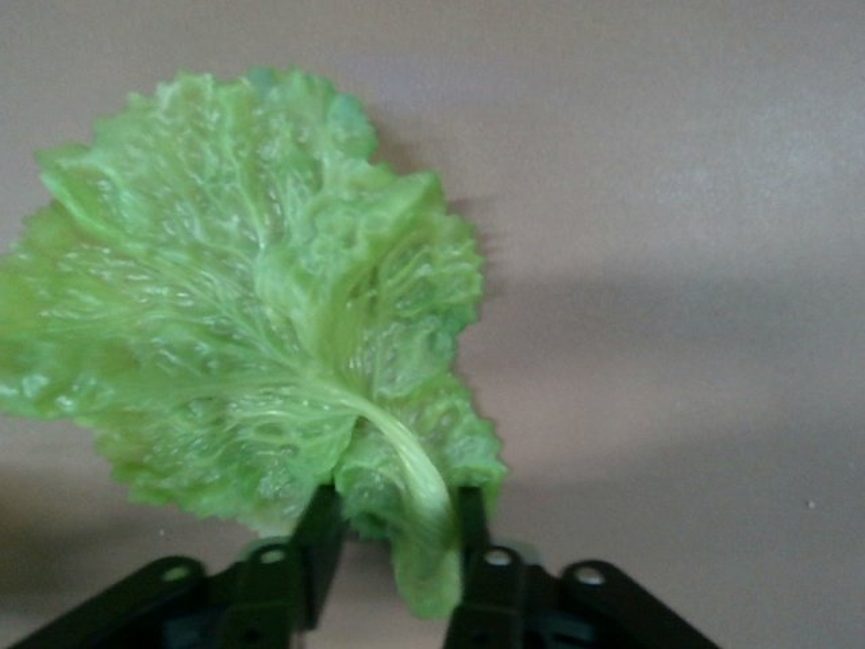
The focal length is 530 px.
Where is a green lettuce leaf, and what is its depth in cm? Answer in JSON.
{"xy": [241, 300], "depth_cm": 11.9}
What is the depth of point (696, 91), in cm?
14.8
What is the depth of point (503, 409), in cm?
15.7
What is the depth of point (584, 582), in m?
0.11
